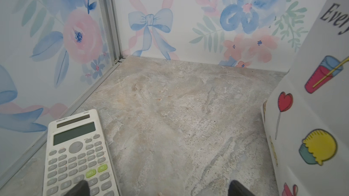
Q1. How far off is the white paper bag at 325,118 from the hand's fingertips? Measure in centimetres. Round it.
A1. 15 cm

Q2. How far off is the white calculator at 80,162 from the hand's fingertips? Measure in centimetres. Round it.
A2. 14 cm

